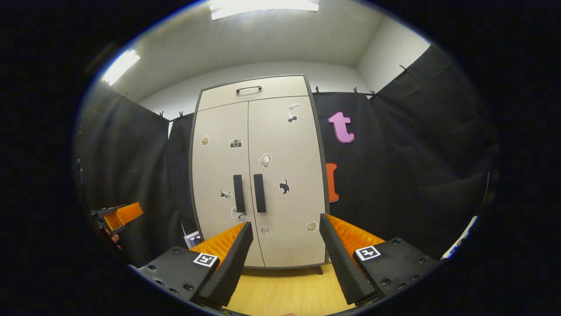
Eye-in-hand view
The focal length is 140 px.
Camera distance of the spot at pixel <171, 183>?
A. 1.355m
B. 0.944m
B
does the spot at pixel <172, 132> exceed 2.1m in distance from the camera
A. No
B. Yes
A
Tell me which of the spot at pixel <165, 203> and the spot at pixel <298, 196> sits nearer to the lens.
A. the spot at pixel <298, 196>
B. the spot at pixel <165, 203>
A
